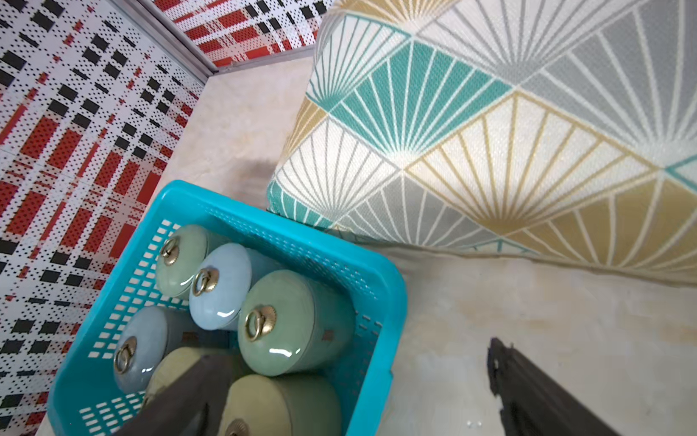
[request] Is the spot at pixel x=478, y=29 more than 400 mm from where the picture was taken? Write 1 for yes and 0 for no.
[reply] 0
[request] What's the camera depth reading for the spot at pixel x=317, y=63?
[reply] 252 mm.
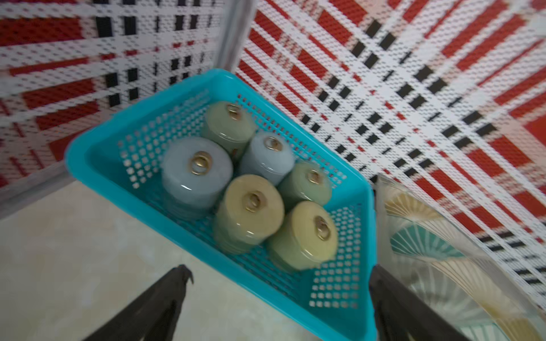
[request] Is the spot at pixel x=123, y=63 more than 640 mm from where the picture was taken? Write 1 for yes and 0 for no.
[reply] 0
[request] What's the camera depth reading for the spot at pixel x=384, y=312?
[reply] 82 mm.
